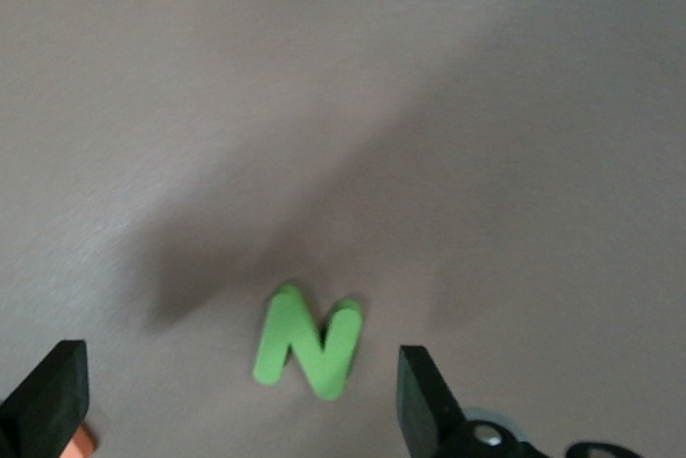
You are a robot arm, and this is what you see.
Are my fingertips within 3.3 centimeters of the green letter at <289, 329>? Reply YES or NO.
YES
